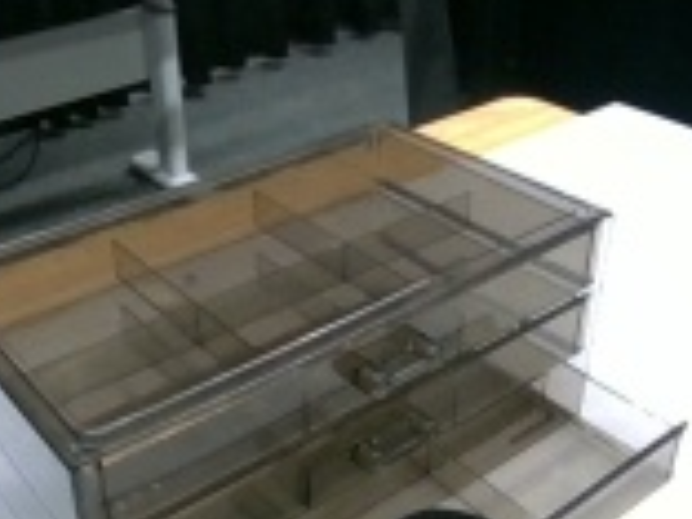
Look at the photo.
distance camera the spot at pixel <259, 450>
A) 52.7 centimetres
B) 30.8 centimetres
B)

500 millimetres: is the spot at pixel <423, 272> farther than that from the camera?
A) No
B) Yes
A)

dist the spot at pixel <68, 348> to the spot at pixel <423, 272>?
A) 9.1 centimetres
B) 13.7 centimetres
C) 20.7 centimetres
B)

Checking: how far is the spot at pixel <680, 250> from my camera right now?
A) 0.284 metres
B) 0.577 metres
B)

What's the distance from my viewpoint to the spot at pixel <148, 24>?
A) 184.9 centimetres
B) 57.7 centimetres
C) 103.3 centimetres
A)

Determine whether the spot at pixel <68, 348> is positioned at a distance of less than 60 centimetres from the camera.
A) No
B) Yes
B)

